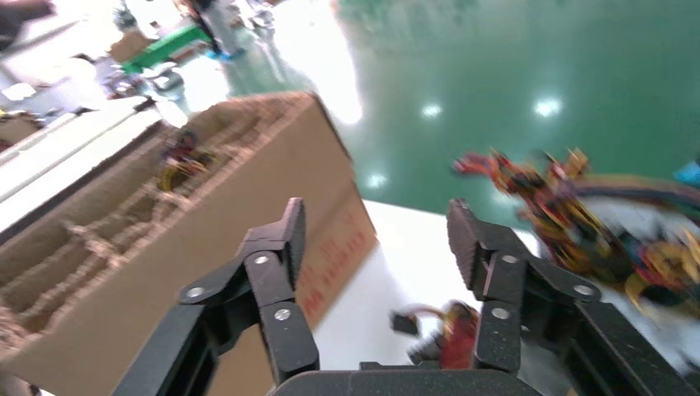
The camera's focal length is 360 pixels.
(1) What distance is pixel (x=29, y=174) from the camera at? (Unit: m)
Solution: 1.070
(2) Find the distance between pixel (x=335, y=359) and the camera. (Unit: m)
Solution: 0.516
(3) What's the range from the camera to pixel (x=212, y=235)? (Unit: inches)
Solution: 14.7
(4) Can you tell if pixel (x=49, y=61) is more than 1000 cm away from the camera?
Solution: Nope
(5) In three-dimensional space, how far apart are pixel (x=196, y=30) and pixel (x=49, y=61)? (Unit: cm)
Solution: 222.1
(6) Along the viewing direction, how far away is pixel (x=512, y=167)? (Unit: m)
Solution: 0.378
